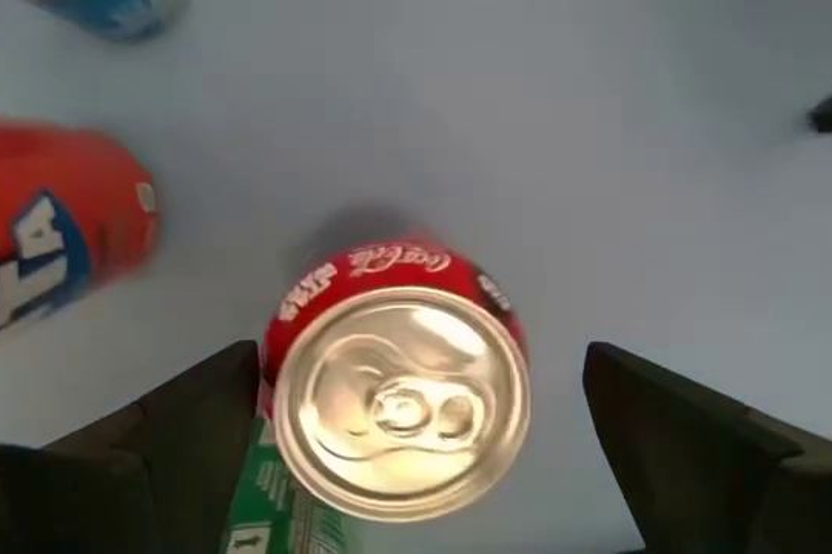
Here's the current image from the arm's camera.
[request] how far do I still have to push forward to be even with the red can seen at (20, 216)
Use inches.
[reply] The along-axis distance from the fingertips to the red can seen at (20, 216) works out to 0.2 inches.
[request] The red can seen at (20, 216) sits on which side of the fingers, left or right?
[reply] Relative to the gripper, the red can seen at (20, 216) is on the left.
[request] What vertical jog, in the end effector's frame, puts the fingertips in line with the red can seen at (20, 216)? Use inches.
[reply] The TCP, moving up or down in the tool frame to center on the red can seen at (20, 216), needs to go 1.3 inches up.
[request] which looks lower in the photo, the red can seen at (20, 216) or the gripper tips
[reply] The gripper tips are lower in the photo.
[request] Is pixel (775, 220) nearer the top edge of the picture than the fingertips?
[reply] Yes.
